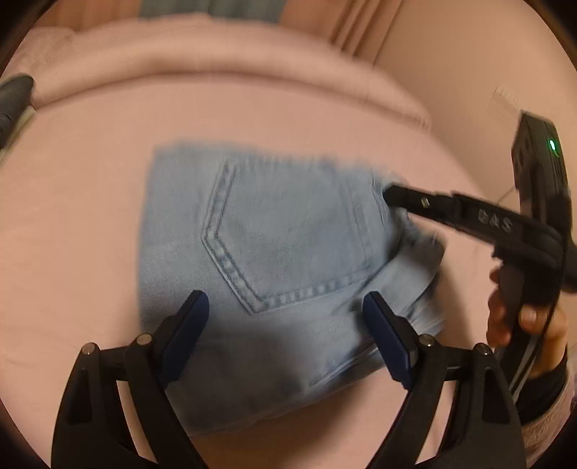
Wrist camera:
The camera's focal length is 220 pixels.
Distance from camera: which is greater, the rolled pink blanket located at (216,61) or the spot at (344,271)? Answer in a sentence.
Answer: Depth comparison of the rolled pink blanket located at (216,61) and the spot at (344,271): the farther is the rolled pink blanket located at (216,61).
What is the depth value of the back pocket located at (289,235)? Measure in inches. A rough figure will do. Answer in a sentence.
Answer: The back pocket located at (289,235) appears at a camera distance of 6 inches.
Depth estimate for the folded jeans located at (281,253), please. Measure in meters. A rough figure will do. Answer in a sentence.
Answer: The folded jeans located at (281,253) is at a depth of 0.14 meters.
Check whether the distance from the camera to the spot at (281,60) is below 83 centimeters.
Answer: Yes
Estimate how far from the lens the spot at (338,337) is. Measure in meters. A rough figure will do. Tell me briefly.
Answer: The spot at (338,337) sits 0.11 meters from the camera.
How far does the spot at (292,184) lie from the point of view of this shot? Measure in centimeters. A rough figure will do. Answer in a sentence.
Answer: The distance from the camera to the spot at (292,184) is 17 centimeters.
